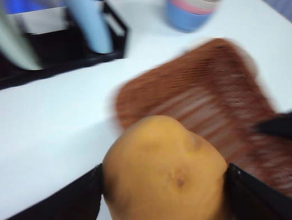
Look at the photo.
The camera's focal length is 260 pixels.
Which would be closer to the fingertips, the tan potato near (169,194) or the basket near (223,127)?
The tan potato.
